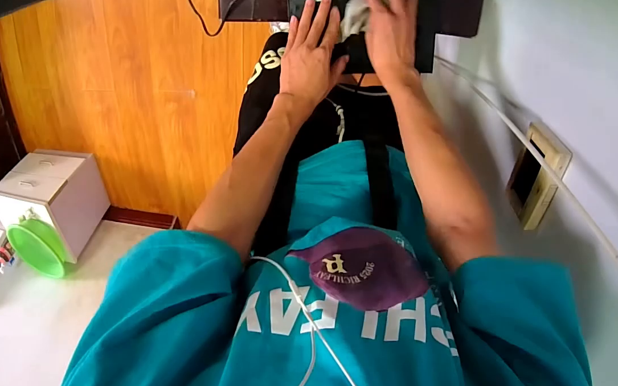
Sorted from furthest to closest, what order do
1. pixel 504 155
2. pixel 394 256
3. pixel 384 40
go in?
1. pixel 504 155
2. pixel 384 40
3. pixel 394 256

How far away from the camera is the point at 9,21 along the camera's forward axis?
3.319 ft

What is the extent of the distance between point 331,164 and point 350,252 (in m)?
0.18

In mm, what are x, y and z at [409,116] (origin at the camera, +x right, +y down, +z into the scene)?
(129, -94, 424)

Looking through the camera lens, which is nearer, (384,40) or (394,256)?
(394,256)

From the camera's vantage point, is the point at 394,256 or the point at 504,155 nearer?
the point at 394,256

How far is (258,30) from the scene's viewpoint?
3.811 feet

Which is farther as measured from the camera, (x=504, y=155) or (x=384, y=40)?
(x=504, y=155)

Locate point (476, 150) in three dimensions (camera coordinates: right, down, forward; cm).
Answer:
(32.6, -7.4, 62.1)

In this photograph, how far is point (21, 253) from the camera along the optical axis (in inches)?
50.47

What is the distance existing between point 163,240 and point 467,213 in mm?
314

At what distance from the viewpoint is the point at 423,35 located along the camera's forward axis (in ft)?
1.74

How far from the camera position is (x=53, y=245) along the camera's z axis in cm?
118.0

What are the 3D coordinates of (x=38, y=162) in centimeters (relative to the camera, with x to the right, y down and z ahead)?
(-132.1, -9.7, 133.1)

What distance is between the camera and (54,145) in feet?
4.76

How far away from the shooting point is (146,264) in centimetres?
30.9

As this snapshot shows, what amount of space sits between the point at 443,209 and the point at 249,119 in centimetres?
34.5

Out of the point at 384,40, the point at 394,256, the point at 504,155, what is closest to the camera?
the point at 394,256

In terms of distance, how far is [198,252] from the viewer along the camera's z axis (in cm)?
32.9

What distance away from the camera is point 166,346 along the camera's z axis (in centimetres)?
23.3

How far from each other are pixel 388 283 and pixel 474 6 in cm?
53.2

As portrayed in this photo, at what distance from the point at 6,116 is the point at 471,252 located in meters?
1.95

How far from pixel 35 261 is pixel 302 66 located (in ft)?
5.45
